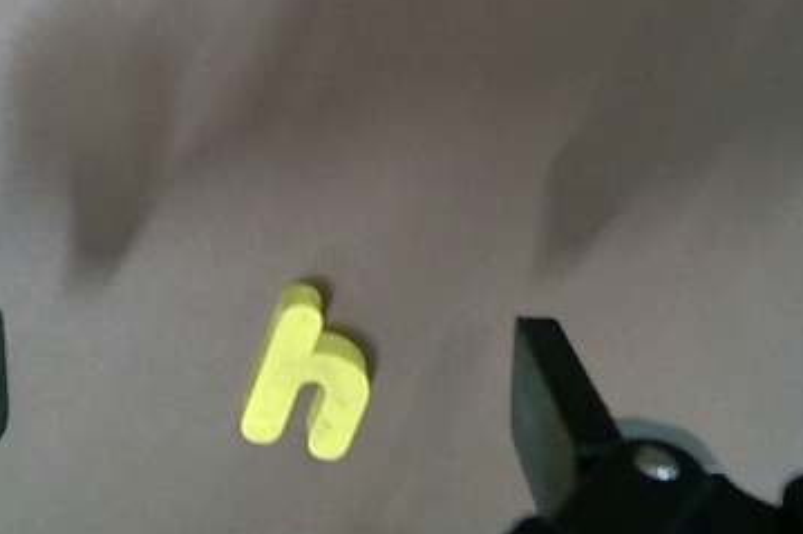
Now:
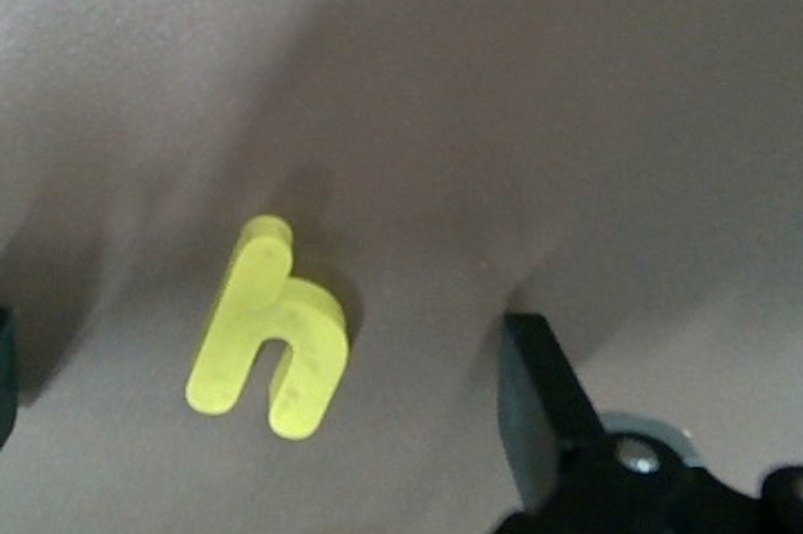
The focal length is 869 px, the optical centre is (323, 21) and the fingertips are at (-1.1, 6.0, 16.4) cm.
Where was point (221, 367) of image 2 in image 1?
[269, 406]
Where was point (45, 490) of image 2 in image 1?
[127, 506]
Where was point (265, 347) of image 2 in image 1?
[303, 389]
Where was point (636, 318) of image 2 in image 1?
[622, 322]
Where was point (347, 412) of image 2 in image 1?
[371, 434]
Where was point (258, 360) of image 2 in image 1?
[298, 400]
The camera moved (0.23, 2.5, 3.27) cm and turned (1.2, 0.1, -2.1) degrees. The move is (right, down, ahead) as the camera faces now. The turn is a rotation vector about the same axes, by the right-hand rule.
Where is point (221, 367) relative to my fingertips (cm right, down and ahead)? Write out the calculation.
Same point in image 1: (269, 406)
Lens distortion: small
With the camera's turn undone = (269, 406) rotated by (-1.2, -0.1, 2.1) degrees = (252, 426)
Parallax in y = 426 - 367 = 59 px
Pixels from centre = 426 - 21 = 405 px
Depth = (focal length * move down - pixels from centre * move ahead) / parallax = (869 * 2.5 - 405 * 3.27) / 59 = (2172.5 - 1324.35) / 59 = 848.15 / 59 = 14.4 cm
Right of the camera = (x - centre x) * depth / focal length = (221 - 323) * 14.4 / 869 = -1.7 cm
Down from the camera = (y - centre y) * depth / focal length = (367 - 21) * 14.4 / 869 = 5.7 cm
From the fingertips = (right, down, depth) - fingertips = (-1.7, 5.7, 14.4) - (-1.1, 6.0, 16.4) = (-0.6, -0.3, -2.0) cm
Would the fingertips close on that exact spot? yes
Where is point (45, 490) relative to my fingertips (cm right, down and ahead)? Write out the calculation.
Same point in image 1: (127, 506)
Lens distortion: small
With the camera's turn undone = (127, 506) rotated by (-1.2, -0.1, 2.1) degrees = (105, 523)
Parallax in x = 105 - 45 = 60 px
Pixels from centre = 105 - 323 = -218 px
Depth = (focal length * move right - pixels from centre * move ahead) / parallax = (869 * 0.23 - (-218) * 3.27) / 60 = (199.87 - (-712.86)) / 60 = 912.73 / 60 = 15.2 cm
Right of the camera = (x - centre x) * depth / focal length = (45 - 323) * 15.2 / 869 = -4.9 cm
Down from the camera = (y - centre y) * depth / focal length = (490 - 21) * 15.2 / 869 = 8.2 cm
From the fingertips = (right, down, depth) - fingertips = (-4.9, 8.2, 15.2) - (-1.1, 6.0, 16.4) = (-3.8, 2.2, -1.2) cm
Would the fingertips close on that exact spot? no
